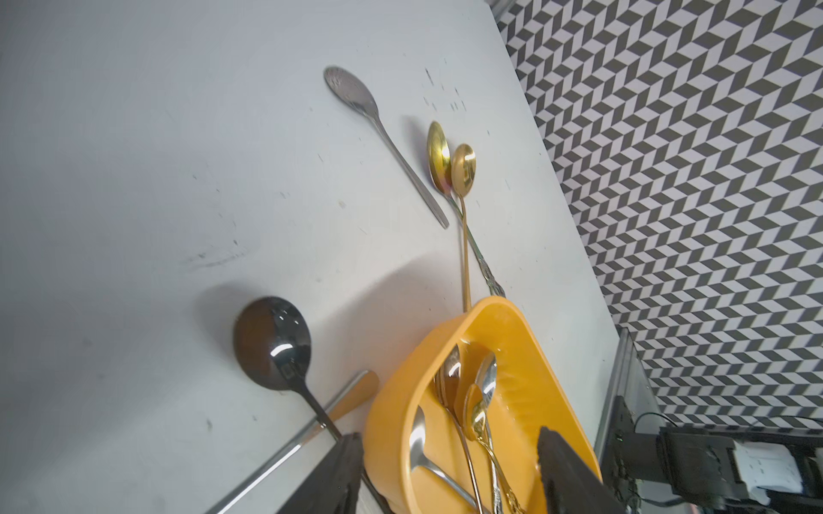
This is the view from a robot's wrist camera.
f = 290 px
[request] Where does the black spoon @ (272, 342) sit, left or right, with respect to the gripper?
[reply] left
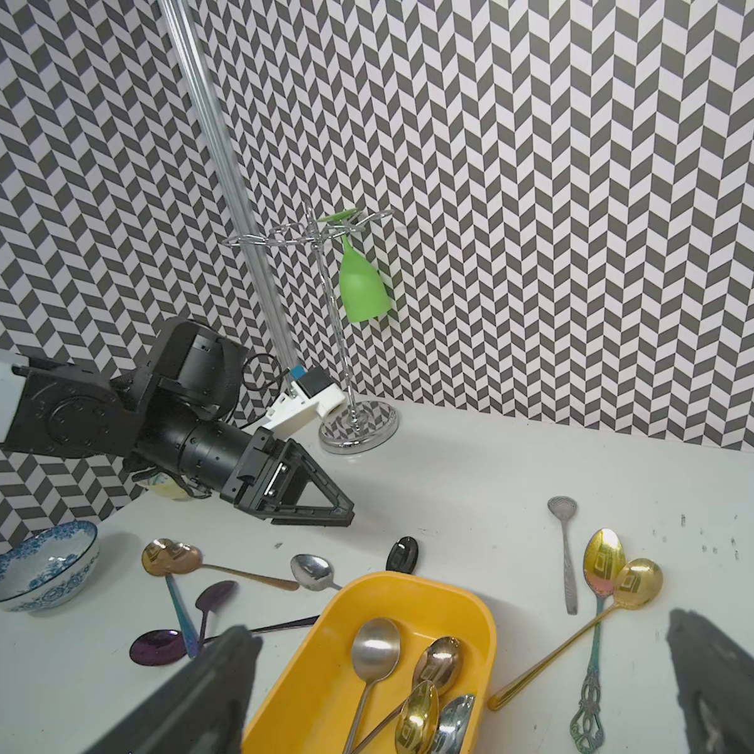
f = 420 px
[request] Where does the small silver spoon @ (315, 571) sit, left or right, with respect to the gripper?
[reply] left
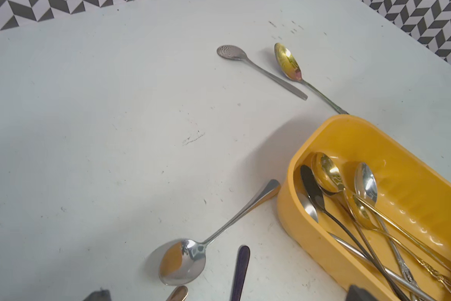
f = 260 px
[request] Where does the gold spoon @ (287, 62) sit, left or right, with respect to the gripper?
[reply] right
